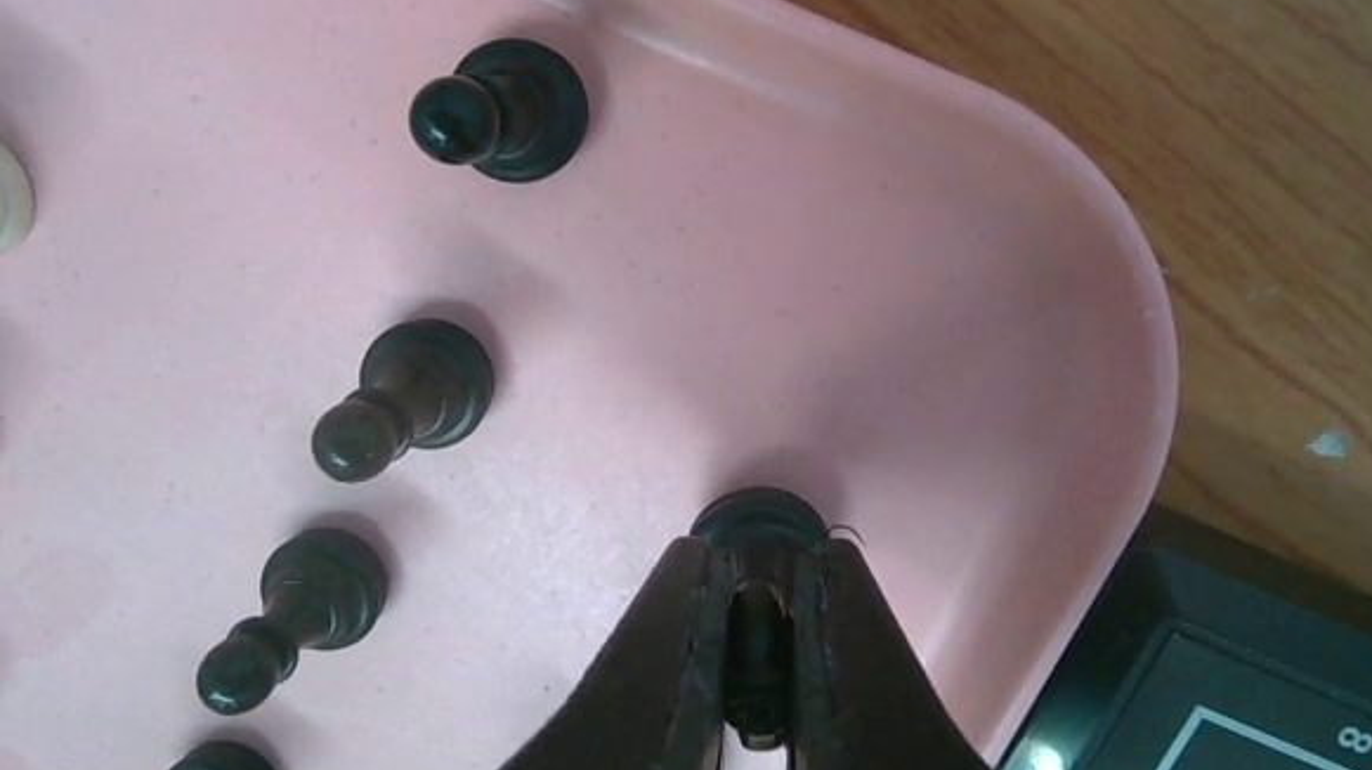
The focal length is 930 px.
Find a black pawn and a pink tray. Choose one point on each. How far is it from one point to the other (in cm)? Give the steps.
Black pawn: pixel (322, 577), depth ≈ 11.4 cm
Pink tray: pixel (815, 270), depth ≈ 10.6 cm
Gap in the image plane ≈ 7.2 cm
Depth gap = 11.4 - 10.6 = 0.8 cm
Distance = √(gap in the image plane² + depth gap²) = √(7.2² + 0.8²) = 7.2 cm
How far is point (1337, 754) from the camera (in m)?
0.10
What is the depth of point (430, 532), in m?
0.12
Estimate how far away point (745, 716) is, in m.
0.09
